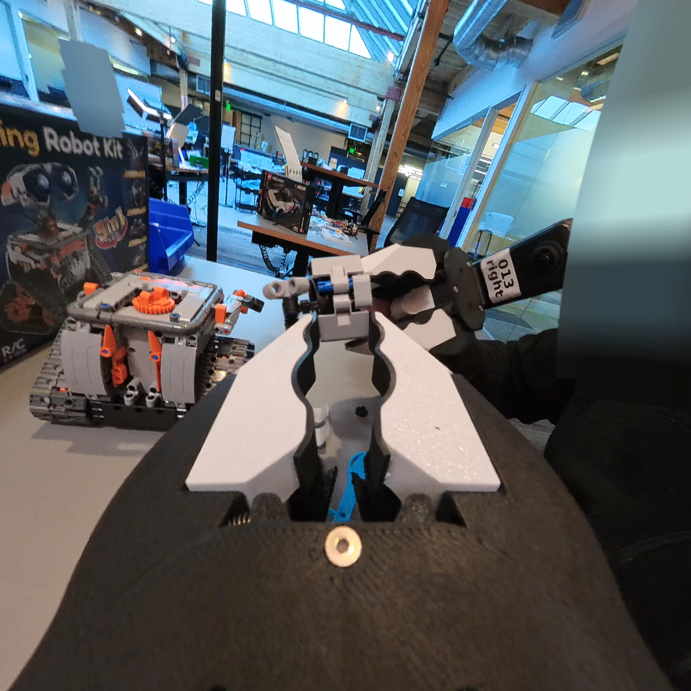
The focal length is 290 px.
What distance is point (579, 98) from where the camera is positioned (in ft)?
9.484

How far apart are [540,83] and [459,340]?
4518 mm

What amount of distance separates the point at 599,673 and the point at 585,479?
11.30 inches

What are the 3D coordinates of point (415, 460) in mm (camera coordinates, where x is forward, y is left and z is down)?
(67, -16, 27)

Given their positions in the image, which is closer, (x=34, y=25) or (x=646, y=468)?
(x=646, y=468)

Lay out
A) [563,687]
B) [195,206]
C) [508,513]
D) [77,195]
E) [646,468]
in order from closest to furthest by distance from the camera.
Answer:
[563,687] < [508,513] < [646,468] < [77,195] < [195,206]

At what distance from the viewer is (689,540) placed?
7.09 inches

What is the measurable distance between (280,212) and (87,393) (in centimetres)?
176.8

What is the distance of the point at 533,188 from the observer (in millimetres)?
2965

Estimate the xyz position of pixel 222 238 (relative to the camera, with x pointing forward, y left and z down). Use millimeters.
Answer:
(3591, 1518, -1322)

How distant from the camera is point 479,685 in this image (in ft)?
0.119

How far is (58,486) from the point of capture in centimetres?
21.1

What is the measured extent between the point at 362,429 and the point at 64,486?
0.843 ft

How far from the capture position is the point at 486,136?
4.160m

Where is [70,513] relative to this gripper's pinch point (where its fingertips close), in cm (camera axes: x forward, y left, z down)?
(4.7, 18.8, 13.0)

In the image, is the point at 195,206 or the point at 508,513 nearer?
the point at 508,513

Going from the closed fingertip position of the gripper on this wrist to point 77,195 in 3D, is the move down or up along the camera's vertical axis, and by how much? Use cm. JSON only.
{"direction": "up", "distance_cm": 14.6}

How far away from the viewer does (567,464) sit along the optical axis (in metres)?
0.275

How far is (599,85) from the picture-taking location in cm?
273.8

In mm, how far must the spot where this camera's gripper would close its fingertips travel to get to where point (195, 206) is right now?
4586

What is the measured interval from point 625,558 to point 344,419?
0.248 metres

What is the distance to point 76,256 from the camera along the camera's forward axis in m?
0.331

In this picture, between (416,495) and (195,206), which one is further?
(195,206)

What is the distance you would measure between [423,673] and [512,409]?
44.6cm

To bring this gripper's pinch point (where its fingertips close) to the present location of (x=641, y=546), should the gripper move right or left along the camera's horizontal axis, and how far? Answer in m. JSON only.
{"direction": "right", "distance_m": 0.200}

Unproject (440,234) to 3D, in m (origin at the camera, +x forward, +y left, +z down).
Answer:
(4.832, -1.581, -1.856)

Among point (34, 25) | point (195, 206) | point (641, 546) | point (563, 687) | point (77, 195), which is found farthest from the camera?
point (34, 25)
